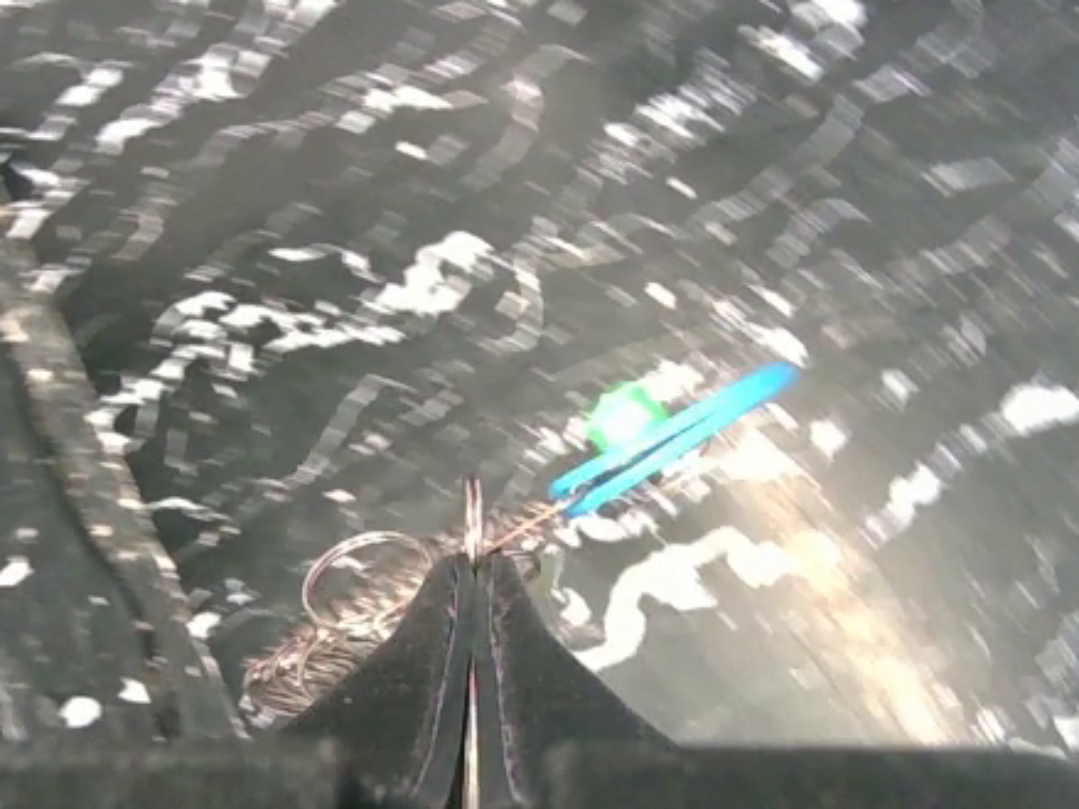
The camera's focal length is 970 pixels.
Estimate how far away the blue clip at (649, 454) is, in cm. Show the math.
Physical size ≈ 11.0 cm
Edges: (564, 500), (798, 375)
Size in the image = √((798 − 564)² + (500 − 375)²) = 265 px
Distance = focal length × physical size ÷ size in the image = 970 × 11.0 ÷ 265 = 40.3 cm
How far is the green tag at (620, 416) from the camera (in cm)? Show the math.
Physical size ≈ 3.0 cm
Edges: (591, 436), (650, 396)
Size in the image = √((650 − 591)² + (436 − 396)²) = 71 px
Distance = focal length × physical size ÷ size in the image = 970 × 3.0 ÷ 71 = 41.0 cm
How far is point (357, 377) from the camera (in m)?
0.439
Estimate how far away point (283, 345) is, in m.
0.450
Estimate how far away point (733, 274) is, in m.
0.409
